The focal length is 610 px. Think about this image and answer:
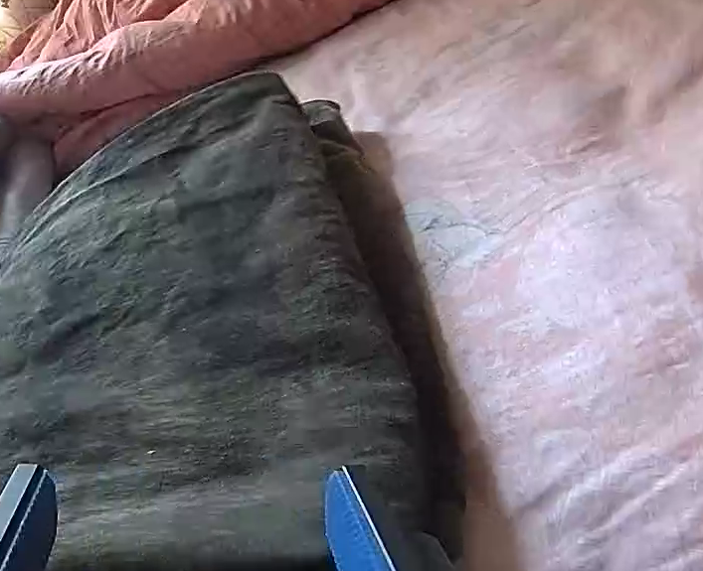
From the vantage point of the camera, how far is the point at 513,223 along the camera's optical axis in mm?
228

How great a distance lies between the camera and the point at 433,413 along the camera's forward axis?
0.187 meters

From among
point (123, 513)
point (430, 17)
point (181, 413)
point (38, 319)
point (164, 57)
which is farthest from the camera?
point (164, 57)

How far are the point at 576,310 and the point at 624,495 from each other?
62 millimetres

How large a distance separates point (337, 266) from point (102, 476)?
0.351 feet

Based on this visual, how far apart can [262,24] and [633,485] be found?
1.579 feet

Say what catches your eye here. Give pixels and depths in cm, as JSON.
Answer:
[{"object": "pants", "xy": [193, 345], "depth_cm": 21.3}]

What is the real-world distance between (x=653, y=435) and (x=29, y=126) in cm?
67.8

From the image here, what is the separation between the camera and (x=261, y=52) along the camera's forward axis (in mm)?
525

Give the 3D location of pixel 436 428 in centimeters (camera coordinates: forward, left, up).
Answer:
(18.2, -2.7, -4.3)

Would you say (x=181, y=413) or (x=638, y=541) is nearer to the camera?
(x=638, y=541)

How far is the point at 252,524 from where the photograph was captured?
14.6cm

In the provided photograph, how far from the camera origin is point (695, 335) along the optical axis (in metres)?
0.159

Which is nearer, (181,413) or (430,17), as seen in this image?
(181,413)

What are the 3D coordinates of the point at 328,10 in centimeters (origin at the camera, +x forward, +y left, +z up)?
(49.5, 0.9, 23.9)

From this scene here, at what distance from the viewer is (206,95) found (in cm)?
31.6

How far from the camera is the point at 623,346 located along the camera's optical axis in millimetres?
170

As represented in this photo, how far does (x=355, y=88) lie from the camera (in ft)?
1.320
